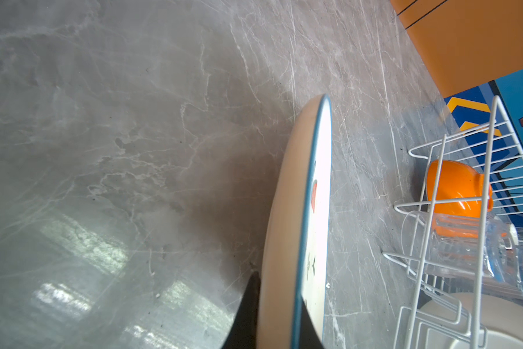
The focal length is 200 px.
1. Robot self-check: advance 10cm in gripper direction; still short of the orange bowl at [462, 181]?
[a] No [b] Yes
[b]
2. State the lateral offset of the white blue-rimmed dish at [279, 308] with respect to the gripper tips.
right 0.3cm
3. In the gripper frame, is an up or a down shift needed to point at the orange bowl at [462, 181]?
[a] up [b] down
[b]
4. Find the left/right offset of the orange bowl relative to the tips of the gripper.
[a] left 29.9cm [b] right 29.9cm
[b]
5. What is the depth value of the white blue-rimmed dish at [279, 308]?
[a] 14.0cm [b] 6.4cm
[b]
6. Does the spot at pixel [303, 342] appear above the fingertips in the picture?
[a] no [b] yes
[a]
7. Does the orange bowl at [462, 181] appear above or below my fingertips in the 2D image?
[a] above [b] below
[a]
